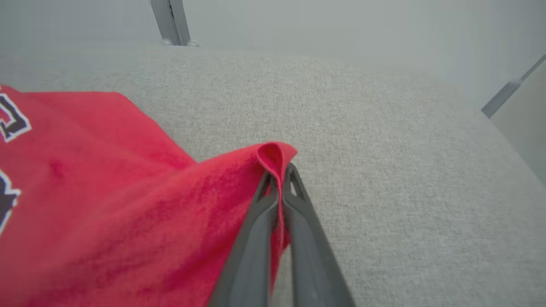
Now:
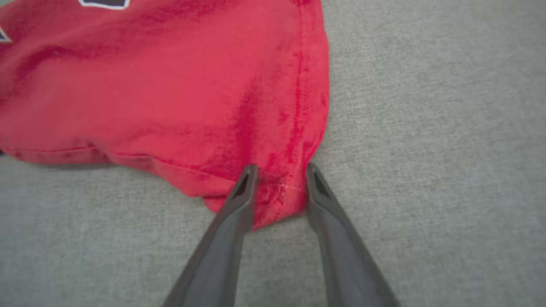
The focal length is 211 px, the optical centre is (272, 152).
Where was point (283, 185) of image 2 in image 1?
moved
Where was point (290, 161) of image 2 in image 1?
moved
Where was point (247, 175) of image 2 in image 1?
moved
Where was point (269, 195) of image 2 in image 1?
moved
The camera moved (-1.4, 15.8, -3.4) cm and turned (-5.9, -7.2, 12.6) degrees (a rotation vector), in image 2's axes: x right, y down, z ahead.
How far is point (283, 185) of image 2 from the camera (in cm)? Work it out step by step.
Match in image 1: it moved, so can't triangulate
Estimated depth ~ 10.1 cm
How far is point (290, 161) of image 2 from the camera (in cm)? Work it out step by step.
Match in image 1: it moved, so can't triangulate
Estimated depth ~ 10.5 cm
